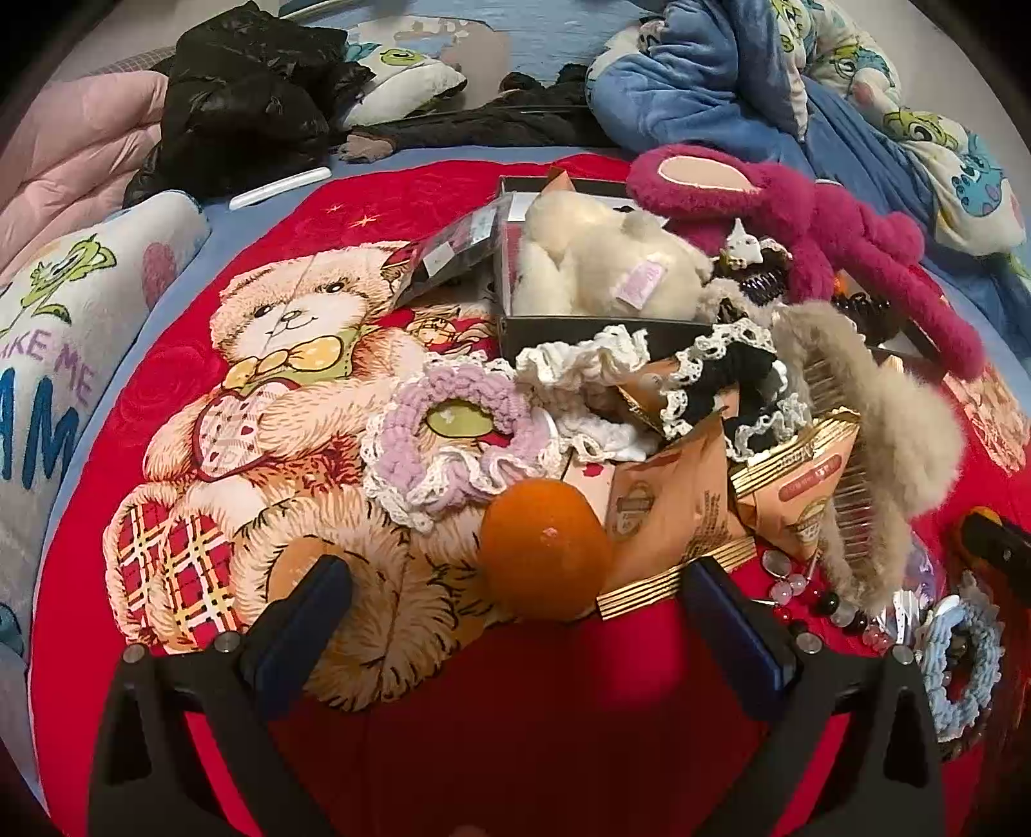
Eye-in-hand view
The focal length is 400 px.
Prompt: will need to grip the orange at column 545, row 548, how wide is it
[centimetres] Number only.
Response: 3.4

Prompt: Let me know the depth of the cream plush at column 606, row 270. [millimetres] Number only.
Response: 135

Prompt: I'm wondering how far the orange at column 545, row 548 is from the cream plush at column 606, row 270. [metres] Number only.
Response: 0.103

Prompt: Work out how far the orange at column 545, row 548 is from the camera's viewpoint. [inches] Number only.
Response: 3.5

